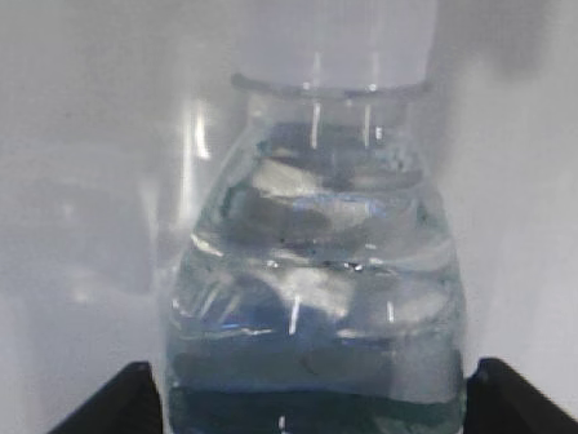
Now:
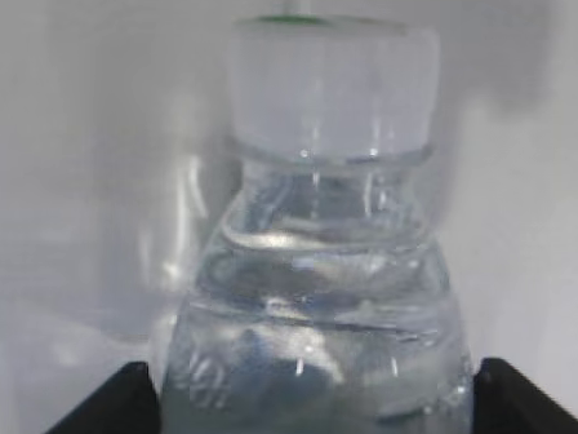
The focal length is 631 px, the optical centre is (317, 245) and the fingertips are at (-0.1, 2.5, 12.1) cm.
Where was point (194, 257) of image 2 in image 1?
[198, 201]
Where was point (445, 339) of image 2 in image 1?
[442, 283]
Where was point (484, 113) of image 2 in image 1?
[485, 70]
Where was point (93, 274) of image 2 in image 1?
[103, 221]
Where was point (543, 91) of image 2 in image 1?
[543, 50]
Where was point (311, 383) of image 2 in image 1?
[311, 328]
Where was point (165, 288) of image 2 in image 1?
[171, 237]
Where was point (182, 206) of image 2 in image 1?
[189, 151]
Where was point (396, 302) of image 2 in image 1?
[395, 244]
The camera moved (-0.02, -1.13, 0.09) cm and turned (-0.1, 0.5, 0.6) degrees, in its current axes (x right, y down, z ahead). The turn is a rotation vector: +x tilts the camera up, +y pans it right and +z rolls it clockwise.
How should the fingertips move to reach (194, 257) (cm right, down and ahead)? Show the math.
Same point in image 1: (198, 201)
Lens distortion: small
Without the rotation = (198, 201) rotated by (0.1, -0.5, -0.6) degrees = (192, 201)
Shift in y = 201 - 257 = -56 px
Pixels from centre = 201 - 245 = -44 px
Depth = (focal length * move down - pixels from centre * move ahead) / shift = (631 * (-1.13) - (-44) * 0.09) / (-56) = (-713.03 - (-3.96)) / (-56) = -709.07 / (-56) = 12.7 cm
Right of the camera = (x - centre x) * depth / focal length = (194 - 317) * 12.7 / 631 = -2.5 cm
Down from the camera = (y - centre y) * depth / focal length = (257 - 245) * 12.7 / 631 = 0.2 cm
From the fingertips = (right, down, depth) - fingertips = (-2.5, 0.2, 12.7) - (-0.1, 2.5, 12.1) = (-2.4, -2.3, 0.6) cm
Between the fingers? no
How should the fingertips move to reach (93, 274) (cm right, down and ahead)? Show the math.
Same point in image 1: (103, 221)
Lens distortion: small
Without the rotation = (103, 221) rotated by (0.1, -0.5, -0.6) degrees = (97, 222)
Shift in y = 222 - 274 = -52 px
Pixels from centre = 222 - 245 = -23 px
Depth = (focal length * move down - pixels from centre * move ahead) / shift = (631 * (-1.13) - (-23) * 0.09) / (-52) = (-713.03 - (-2.07)) / (-52) = -710.96 / (-52) = 13.7 cm
Right of the camera = (x - centre x) * depth / focal length = (93 - 317) * 13.7 / 631 = -4.9 cm
Down from the camera = (y - centre y) * depth / focal length = (274 - 245) * 13.7 / 631 = 0.6 cm
From the fingertips = (right, down, depth) - fingertips = (-4.9, 0.6, 13.7) - (-0.1, 2.5, 12.1) = (-4.8, -1.9, 1.6) cm
Between the fingers? no
